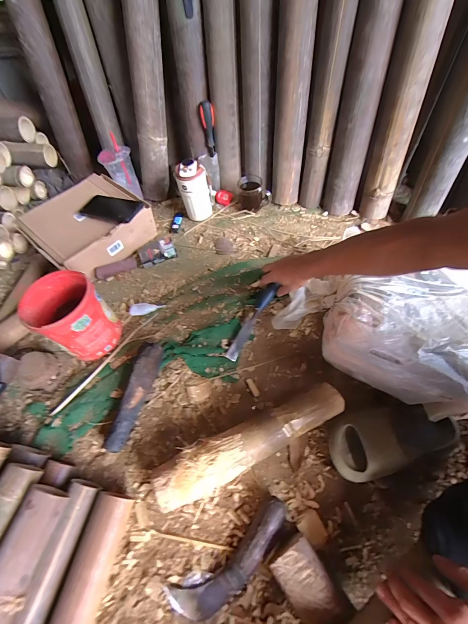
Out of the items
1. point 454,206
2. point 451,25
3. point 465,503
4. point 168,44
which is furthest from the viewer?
point 454,206

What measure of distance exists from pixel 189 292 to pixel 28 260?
48.6 centimetres

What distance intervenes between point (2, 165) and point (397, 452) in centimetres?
108.4

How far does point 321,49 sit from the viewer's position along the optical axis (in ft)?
2.023

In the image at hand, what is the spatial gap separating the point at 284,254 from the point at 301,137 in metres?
0.293

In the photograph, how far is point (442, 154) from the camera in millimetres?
658

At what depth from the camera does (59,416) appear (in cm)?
58.3

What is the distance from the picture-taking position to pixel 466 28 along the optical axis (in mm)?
579

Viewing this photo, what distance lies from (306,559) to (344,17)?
96.7 cm

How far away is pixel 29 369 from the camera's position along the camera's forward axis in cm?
61.1

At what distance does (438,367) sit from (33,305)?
782 mm

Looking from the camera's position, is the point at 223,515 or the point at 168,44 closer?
the point at 223,515

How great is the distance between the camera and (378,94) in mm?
634

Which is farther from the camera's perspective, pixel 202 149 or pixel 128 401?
pixel 202 149

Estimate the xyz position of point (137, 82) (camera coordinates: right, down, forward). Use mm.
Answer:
(-236, -560, 719)

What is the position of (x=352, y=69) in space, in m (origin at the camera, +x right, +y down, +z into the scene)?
(0.246, -0.503, 0.611)

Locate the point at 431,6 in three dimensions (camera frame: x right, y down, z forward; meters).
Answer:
(0.361, -0.558, 0.538)

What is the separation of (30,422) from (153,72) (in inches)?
32.67

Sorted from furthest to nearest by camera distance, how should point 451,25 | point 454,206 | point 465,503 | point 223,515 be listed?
point 454,206, point 451,25, point 223,515, point 465,503

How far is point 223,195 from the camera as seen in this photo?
2.930ft

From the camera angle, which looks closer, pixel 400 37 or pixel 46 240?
pixel 400 37

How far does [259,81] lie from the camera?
68.5 centimetres

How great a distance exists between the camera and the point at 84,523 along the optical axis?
1.571 ft
